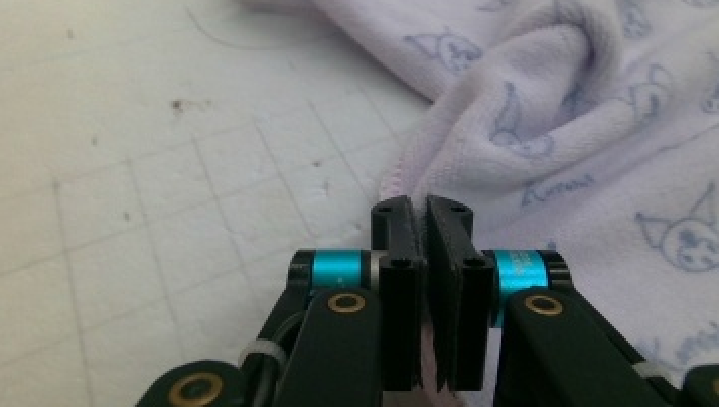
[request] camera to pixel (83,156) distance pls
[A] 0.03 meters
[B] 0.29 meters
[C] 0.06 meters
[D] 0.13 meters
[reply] [D] 0.13 meters
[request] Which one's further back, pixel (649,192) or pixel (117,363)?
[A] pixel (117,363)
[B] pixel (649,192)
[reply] [B] pixel (649,192)
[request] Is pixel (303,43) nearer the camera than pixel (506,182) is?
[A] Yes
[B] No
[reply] [B] No
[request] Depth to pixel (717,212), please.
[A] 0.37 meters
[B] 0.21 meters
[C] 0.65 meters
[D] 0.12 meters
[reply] [D] 0.12 meters
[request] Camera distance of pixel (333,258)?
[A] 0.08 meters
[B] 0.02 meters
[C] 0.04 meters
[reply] [A] 0.08 meters
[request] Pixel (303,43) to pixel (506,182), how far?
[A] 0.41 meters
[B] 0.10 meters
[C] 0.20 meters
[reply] [B] 0.10 meters
